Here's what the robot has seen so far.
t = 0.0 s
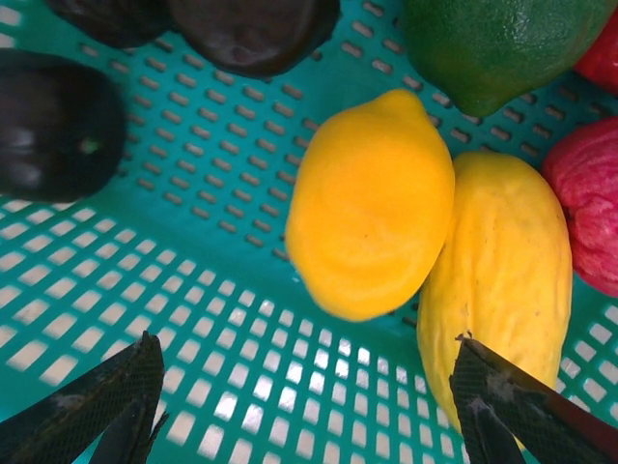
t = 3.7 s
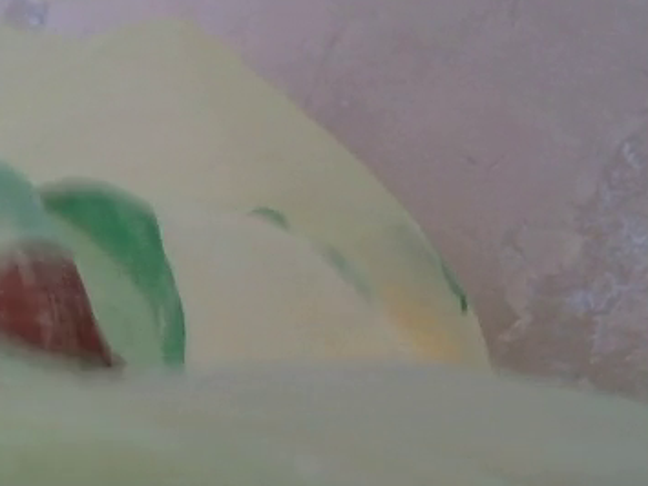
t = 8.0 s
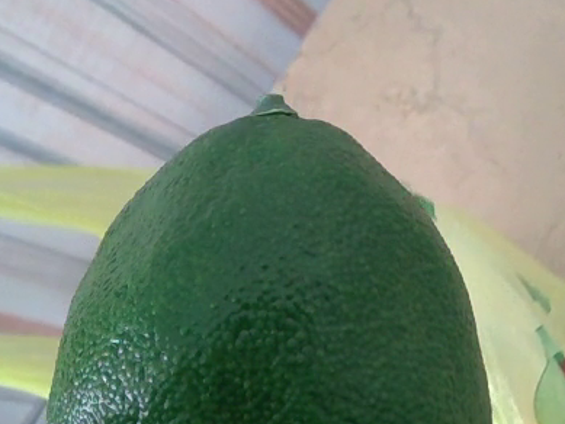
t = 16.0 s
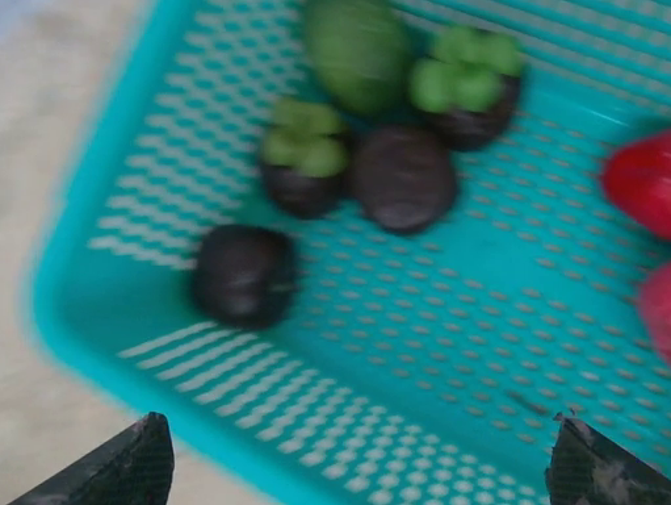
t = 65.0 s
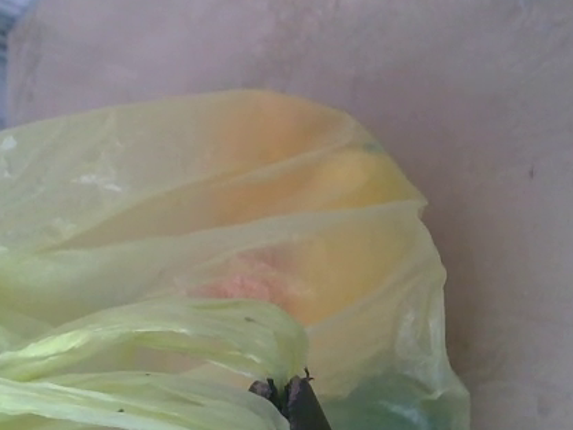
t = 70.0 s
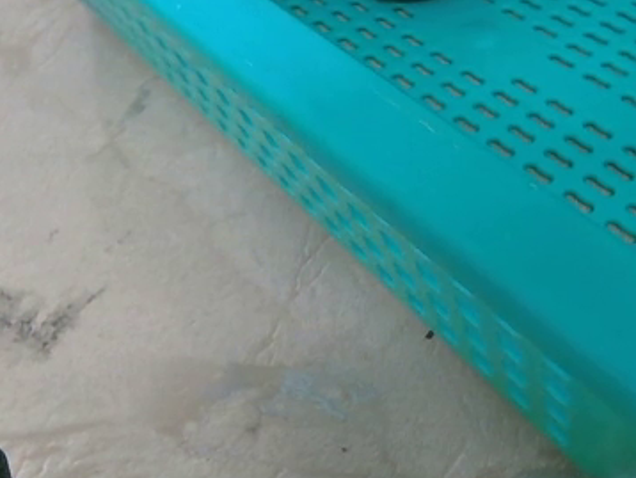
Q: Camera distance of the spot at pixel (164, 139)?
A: 0.241 metres
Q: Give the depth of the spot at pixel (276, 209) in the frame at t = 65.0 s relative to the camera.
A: 0.224 metres
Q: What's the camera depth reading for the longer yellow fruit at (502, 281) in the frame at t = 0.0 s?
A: 0.134 metres
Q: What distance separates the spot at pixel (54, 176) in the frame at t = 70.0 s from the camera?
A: 0.236 metres
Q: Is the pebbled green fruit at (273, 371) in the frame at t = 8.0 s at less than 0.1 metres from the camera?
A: yes
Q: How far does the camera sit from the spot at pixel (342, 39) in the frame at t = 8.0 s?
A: 0.617 metres
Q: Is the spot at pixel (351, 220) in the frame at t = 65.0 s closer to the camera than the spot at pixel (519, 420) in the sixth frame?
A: no
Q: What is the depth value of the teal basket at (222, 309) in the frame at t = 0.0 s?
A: 0.168 metres
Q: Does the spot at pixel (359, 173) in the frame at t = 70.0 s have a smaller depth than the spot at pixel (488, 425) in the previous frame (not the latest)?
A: yes
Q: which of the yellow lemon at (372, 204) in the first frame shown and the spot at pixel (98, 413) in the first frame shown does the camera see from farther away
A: the yellow lemon at (372, 204) in the first frame shown
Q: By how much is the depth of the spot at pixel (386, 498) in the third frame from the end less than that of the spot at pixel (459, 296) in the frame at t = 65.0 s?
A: 0.068 metres
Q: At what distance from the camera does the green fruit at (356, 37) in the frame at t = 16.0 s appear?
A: 0.258 metres
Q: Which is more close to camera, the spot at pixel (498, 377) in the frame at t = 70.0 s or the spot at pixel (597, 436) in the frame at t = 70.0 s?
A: the spot at pixel (597, 436) in the frame at t = 70.0 s
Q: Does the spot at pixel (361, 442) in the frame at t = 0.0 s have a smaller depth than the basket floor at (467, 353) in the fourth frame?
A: yes
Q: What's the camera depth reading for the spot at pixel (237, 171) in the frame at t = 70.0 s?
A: 0.227 metres
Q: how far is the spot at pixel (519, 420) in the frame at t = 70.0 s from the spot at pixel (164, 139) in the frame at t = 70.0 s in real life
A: 0.148 metres
